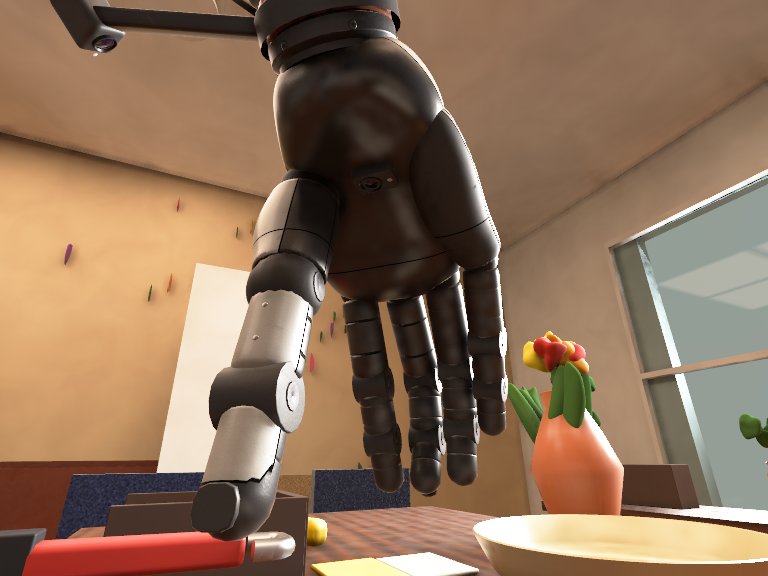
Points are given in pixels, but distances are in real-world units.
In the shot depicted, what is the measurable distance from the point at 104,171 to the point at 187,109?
3.014 ft

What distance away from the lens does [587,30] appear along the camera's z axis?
7.102 ft

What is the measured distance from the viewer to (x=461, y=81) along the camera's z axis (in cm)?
244.8

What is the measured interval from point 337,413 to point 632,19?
3033 mm

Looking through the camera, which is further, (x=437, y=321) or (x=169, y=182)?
(x=169, y=182)

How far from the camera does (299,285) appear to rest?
6.29 inches

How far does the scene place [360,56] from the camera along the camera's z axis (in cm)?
16.7

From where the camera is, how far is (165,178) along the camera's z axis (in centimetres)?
317.4

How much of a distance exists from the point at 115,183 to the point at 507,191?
120.46 inches

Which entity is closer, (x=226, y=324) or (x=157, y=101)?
(x=226, y=324)

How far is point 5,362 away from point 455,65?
3122mm

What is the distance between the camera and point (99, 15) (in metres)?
0.190

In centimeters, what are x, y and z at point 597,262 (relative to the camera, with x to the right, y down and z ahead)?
(174.5, -20.8, 332.7)

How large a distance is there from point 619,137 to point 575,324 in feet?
4.843

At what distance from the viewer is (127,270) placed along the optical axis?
2.820m

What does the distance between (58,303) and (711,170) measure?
4292mm

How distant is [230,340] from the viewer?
2026 millimetres

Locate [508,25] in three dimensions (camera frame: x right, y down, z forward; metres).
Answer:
(0.653, -1.377, 2.135)

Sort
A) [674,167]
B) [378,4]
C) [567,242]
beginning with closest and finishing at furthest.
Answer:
[378,4], [674,167], [567,242]

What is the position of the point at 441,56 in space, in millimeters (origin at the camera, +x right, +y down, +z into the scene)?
(324, -1305, 2295)

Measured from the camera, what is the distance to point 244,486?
0.114 metres

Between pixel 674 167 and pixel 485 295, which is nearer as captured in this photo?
pixel 485 295

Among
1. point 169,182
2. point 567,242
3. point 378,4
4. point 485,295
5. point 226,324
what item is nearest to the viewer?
point 378,4
